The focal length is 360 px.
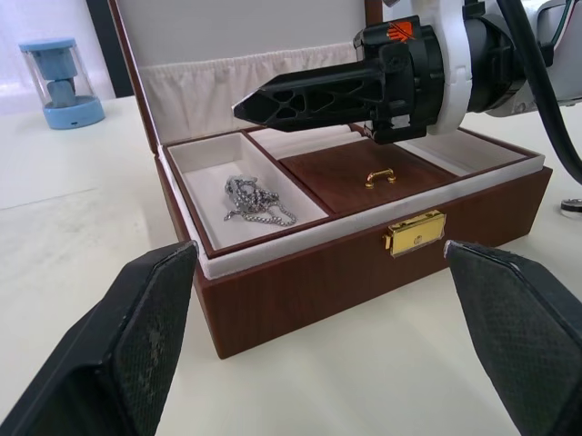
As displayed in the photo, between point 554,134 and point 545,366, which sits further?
point 554,134

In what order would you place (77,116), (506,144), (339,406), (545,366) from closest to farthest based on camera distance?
(545,366) → (339,406) → (506,144) → (77,116)

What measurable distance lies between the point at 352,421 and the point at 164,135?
0.249 metres

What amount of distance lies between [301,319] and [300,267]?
0.034 metres

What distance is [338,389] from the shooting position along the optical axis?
16.3 centimetres

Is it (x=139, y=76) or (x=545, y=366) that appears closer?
(x=545, y=366)

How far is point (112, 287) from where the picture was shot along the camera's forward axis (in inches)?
2.71

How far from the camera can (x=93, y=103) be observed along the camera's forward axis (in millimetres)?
545

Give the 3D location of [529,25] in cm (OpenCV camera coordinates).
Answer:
(9.9, -8.0, 14.8)

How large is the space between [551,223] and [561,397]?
0.245 metres

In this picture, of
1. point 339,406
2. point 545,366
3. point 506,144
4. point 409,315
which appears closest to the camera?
point 545,366

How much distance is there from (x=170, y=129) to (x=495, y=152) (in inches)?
9.72

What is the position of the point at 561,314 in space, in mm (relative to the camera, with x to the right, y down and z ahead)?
(47, 17, 61)

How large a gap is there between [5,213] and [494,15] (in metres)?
0.399

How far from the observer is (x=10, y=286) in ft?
0.772

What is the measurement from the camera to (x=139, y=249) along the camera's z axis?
26.2cm

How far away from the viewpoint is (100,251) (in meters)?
0.263

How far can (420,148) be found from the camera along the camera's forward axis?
29.6 centimetres

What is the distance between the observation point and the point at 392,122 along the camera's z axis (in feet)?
0.588

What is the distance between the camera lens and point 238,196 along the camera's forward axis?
0.748 feet

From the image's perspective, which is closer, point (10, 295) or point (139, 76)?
point (10, 295)

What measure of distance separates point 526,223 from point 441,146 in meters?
0.084

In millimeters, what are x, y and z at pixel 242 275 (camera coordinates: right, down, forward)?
(-21, 25, 153)
